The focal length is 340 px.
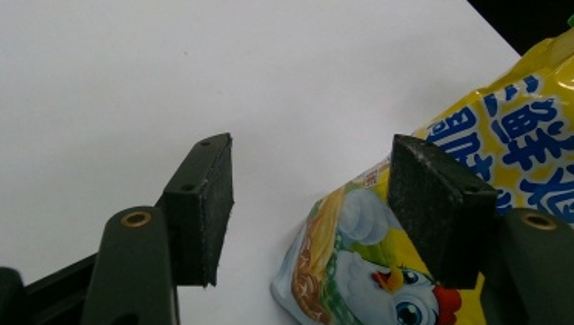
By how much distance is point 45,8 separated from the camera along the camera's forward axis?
0.732 feet

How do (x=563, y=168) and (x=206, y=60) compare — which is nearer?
(x=563, y=168)

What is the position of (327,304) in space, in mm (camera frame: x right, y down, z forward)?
(19, 67, 160)

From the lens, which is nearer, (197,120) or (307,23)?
(197,120)

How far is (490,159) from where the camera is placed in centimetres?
12.8

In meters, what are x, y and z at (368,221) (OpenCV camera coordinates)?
(0.037, 0.027, 0.154)

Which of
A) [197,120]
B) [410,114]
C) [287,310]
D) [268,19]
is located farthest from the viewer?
[410,114]

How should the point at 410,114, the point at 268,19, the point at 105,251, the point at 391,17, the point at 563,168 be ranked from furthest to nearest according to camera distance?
the point at 391,17 > the point at 410,114 > the point at 268,19 > the point at 563,168 > the point at 105,251

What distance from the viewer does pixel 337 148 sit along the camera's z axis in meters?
0.276

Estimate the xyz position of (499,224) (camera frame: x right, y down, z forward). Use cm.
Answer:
(4.4, 1.3, 7.1)

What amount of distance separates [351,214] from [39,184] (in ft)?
0.534

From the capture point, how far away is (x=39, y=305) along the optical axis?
2.34 inches

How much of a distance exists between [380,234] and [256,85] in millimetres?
168

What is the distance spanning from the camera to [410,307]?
136 mm

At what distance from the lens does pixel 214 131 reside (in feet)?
0.767

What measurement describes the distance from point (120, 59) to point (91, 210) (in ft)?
0.366

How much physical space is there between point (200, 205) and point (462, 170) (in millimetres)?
62

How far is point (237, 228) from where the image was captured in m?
0.207

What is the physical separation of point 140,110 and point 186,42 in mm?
78

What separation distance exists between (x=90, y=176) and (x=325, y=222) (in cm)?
13.4

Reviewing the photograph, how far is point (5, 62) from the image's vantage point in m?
0.195

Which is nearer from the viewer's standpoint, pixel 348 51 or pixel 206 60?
pixel 206 60

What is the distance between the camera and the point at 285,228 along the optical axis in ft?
0.726
